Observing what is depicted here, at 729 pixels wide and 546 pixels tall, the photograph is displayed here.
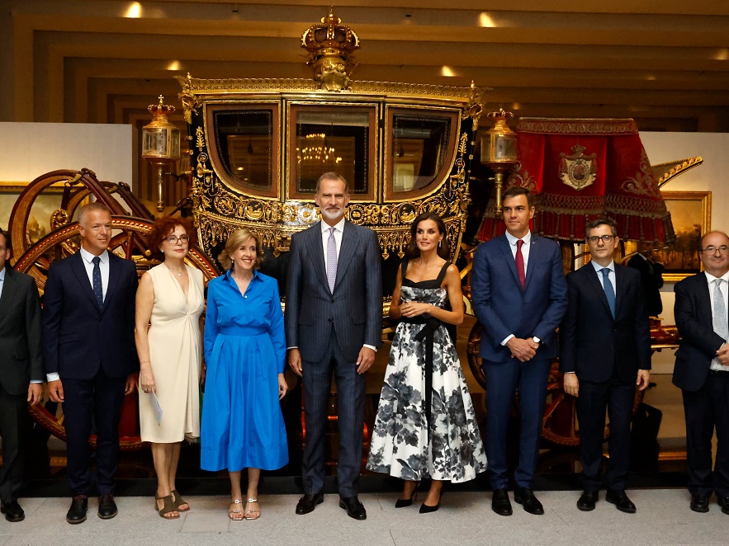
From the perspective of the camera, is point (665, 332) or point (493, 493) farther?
point (665, 332)

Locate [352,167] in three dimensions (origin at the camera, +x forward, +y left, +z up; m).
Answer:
(4.36, 0.07, 0.62)

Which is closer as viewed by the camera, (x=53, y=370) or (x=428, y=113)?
(x=53, y=370)

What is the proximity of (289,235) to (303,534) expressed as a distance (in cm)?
168

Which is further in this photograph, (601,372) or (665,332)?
(665,332)

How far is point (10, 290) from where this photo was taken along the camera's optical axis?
343 cm

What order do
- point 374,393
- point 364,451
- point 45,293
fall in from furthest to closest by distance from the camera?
point 374,393 > point 364,451 > point 45,293

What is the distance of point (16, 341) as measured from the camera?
135 inches

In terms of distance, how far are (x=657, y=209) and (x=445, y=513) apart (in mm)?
2316

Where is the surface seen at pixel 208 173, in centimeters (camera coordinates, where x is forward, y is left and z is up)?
(431, 91, 58)

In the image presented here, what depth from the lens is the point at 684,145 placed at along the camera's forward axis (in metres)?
8.17

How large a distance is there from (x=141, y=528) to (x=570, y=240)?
2976mm

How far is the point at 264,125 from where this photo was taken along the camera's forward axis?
4320 mm

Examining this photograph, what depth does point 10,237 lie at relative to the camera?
4.48m

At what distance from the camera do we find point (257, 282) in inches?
138

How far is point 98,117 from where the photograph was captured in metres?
13.2

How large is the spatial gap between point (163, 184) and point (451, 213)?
1748 millimetres

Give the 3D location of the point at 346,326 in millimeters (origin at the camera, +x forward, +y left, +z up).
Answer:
(3538, 87, -254)

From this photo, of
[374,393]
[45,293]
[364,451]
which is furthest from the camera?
[374,393]

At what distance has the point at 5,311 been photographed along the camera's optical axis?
341 cm

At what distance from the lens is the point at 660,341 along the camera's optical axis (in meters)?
4.85

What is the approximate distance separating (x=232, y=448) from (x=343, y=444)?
0.54 m

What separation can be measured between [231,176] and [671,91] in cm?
1148
